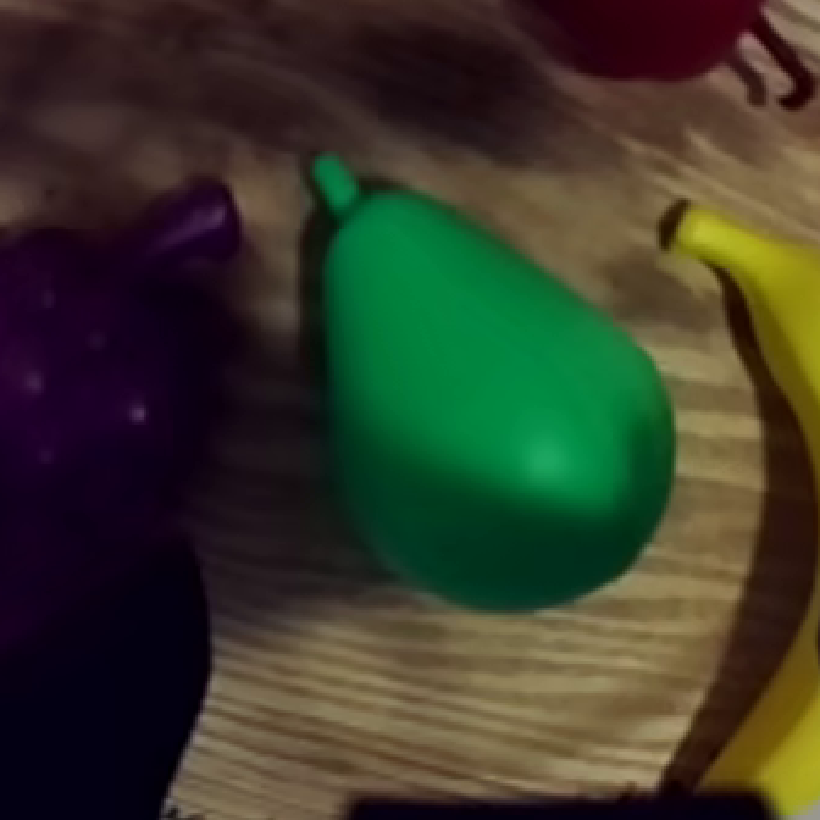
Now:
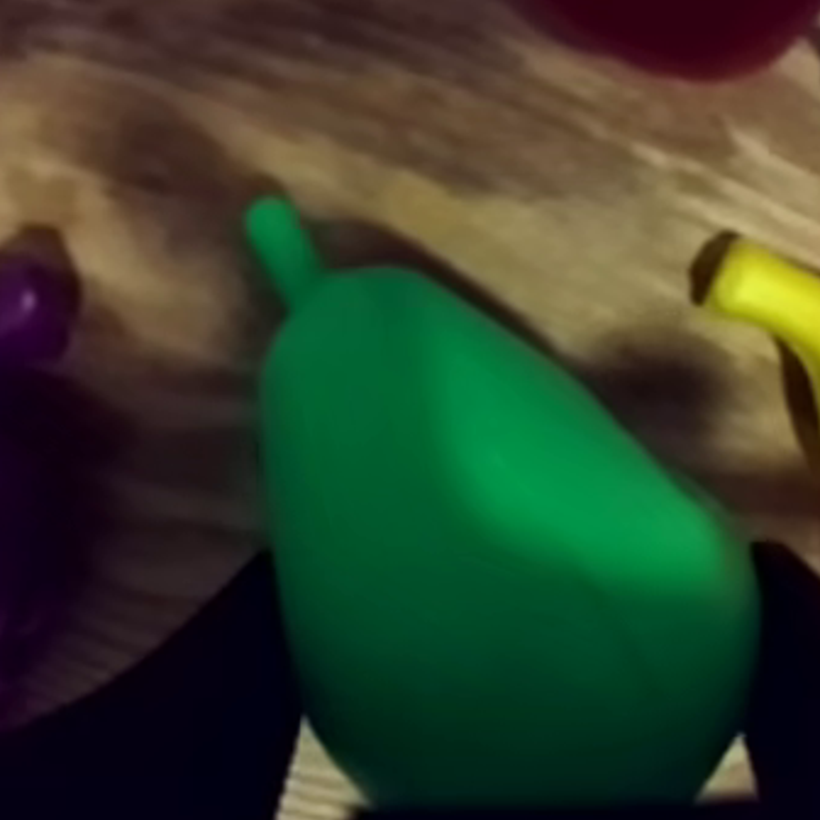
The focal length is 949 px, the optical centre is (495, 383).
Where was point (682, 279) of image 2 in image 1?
[653, 232]
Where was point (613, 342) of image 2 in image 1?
[607, 275]
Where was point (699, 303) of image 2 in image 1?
[666, 250]
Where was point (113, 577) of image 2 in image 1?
[219, 456]
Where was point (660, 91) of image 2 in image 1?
[638, 103]
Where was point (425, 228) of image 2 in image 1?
[480, 189]
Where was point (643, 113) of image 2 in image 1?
[627, 117]
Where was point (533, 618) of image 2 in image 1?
[583, 375]
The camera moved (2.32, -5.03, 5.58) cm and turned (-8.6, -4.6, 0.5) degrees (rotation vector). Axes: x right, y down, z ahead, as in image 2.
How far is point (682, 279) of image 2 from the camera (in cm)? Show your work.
In image 1: (653, 232)
Lens distortion: small
Without the rotation = (653, 232) rotated by (8.6, 4.6, -0.5) degrees = (738, 75)
Shift in y = 75 − 279 = -204 px
Pixels from centre = 75 − 383 = -308 px
Depth = (focal length × move down − pixels from centre × move ahead) / shift = (949 × (-5.03) − (-308) × 5.58) / (-204) = (-4773.47 − (-1718.64)) / (-204) = -3054.83 / (-204) = 15.0 cm
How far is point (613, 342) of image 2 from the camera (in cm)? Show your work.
In image 1: (607, 275)
Lens distortion: small
Without the rotation = (607, 275) rotated by (8.6, 4.6, -0.5) degrees = (688, 123)
Shift in y = 123 − 342 = -219 px
Pixels from centre = 123 − 383 = -260 px
Depth = (focal length × move down − pixels from centre × move ahead) / shift = (949 × (-5.03) − (-260) × 5.58) / (-219) = (-4773.47 − (-1450.8)) / (-219) = -3322.67 / (-219) = 15.2 cm
